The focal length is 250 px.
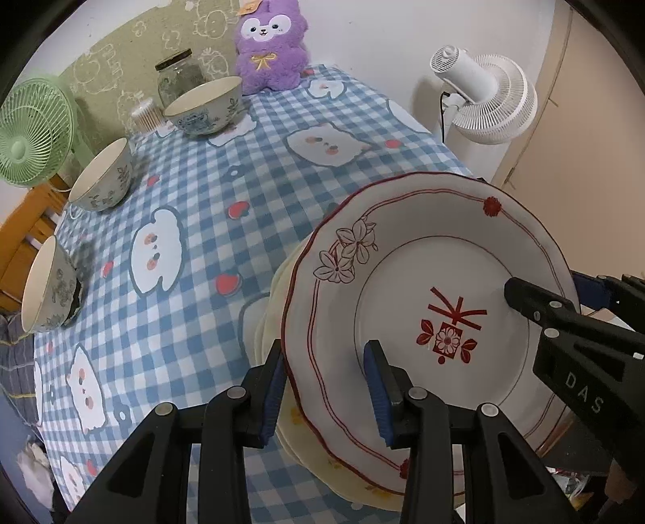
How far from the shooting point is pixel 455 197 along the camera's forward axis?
127mm

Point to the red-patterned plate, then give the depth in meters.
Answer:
[423, 290], 0.133 meters

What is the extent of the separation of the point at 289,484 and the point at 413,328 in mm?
137

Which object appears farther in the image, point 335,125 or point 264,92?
point 264,92

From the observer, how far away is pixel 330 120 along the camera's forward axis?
285 mm

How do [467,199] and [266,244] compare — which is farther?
[266,244]

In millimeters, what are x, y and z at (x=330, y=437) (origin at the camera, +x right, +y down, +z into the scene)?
(2, 69, 95)

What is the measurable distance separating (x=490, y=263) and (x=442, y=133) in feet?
1.887

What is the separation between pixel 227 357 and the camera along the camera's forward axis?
168 millimetres

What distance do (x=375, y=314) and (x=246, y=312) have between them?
4.00 inches

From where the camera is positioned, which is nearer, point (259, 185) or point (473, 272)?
point (473, 272)

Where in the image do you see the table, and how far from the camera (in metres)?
(193, 282), 0.197 metres

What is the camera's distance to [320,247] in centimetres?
12.2

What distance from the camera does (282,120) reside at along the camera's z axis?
0.293m

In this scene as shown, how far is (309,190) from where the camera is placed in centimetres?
22.8

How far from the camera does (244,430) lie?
2.45 inches

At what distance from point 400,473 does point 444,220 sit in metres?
0.139

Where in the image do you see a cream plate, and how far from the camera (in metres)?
[281, 435], 0.114 metres

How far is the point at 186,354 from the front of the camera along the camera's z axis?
170 mm

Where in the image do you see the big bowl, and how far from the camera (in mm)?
[205, 107], 227 mm

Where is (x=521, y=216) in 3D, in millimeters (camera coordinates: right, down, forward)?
(120, -40, 113)
